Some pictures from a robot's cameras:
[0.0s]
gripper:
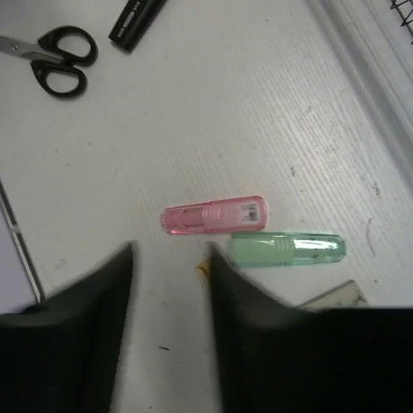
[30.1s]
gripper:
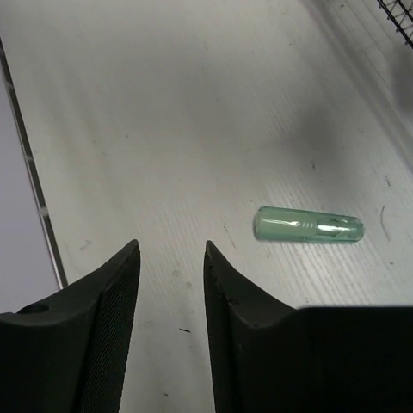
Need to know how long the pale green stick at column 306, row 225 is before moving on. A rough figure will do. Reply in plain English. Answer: From one end to the other, the pale green stick at column 306, row 225 is roughly 0.09 metres.
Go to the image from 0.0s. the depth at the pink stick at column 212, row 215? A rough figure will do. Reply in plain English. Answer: From the lens, the pink stick at column 212, row 215 is about 0.26 metres away.
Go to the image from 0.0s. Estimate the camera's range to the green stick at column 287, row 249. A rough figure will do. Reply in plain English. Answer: The picture puts the green stick at column 287, row 249 at a depth of 0.25 metres.
